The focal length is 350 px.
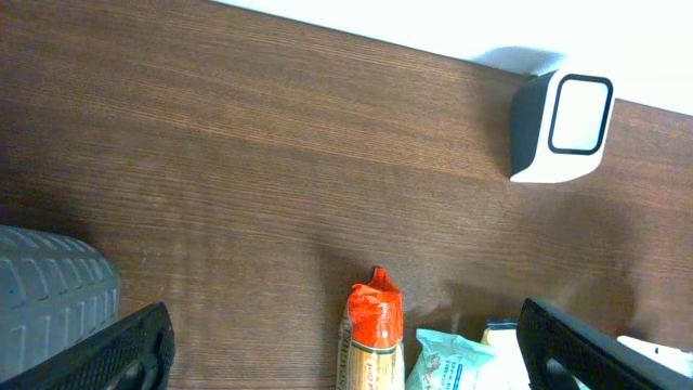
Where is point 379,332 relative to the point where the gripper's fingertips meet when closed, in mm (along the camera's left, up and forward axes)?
(-31, -95, 236)

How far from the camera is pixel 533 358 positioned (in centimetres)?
8.5

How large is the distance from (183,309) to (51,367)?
0.32 meters

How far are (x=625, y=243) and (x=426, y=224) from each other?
0.978ft

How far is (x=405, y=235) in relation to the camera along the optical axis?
0.41m

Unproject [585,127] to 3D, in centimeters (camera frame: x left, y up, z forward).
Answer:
(-26.6, 7.7, 39.1)

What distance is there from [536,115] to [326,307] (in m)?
0.32

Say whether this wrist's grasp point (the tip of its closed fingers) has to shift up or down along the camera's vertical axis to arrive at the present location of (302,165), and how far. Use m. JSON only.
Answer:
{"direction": "up", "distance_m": 0.068}

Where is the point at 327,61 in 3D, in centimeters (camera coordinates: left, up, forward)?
(2.4, 15.9, 41.6)

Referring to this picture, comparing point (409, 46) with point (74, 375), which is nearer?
point (74, 375)

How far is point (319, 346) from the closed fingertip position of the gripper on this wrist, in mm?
310

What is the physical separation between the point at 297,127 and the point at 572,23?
12.41 inches

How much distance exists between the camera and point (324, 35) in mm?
418

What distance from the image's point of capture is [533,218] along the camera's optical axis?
0.45m

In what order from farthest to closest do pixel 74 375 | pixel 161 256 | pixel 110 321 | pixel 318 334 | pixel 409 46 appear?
1. pixel 409 46
2. pixel 318 334
3. pixel 161 256
4. pixel 110 321
5. pixel 74 375

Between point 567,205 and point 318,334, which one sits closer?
point 318,334

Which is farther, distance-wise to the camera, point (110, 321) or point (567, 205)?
point (567, 205)

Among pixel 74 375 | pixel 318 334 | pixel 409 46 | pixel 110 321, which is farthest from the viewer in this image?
pixel 409 46

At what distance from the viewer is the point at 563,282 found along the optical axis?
452 millimetres

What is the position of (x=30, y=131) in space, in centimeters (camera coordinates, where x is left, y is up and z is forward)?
(31.0, 6.3, 34.0)

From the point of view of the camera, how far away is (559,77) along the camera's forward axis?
0.38m

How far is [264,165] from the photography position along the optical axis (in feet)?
1.27

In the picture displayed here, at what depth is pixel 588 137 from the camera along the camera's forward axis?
395 mm

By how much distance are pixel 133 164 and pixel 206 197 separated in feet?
0.26

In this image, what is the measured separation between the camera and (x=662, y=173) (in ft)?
1.67

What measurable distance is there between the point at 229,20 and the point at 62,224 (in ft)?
0.90

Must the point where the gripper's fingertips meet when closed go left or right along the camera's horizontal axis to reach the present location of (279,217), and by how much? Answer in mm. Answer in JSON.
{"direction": "left", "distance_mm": 73}
